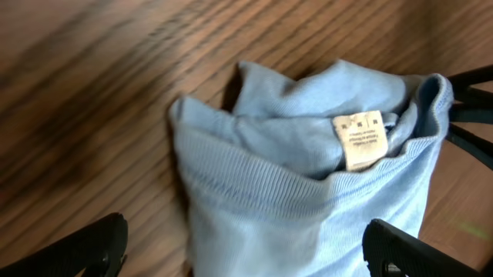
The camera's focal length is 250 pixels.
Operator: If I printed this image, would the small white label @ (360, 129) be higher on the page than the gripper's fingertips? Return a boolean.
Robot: True.
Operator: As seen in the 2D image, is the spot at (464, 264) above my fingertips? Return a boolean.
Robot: False.
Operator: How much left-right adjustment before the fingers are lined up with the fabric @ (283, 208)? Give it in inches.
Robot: Best guess: 0.7 inches right.
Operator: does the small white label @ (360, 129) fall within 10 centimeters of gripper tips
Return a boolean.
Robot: True
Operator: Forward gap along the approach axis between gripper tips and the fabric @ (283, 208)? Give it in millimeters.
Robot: About 19 millimeters, forward only.
